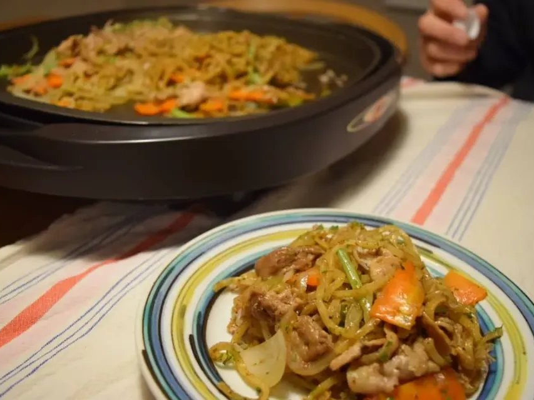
**Measure the green onion piece near column 354, row 279 to the orange carrot piece near column 400, row 299, straight line. (Unit: inches) Answer in a sentence.**
As the crow flies, the green onion piece near column 354, row 279 to the orange carrot piece near column 400, row 299 is 1.3 in.

**What depth does the camera see the onion slice near column 267, row 359 at, in inches? Answer in a sentence.**
From the viewpoint of this photo, the onion slice near column 267, row 359 is 17.4 in away.

**Compute the depth of the pork slice near column 392, row 370 in camera coordinates. (Unit: inches) Answer in a sentence.**
The distance from the camera to the pork slice near column 392, row 370 comes out to 16.6 in.

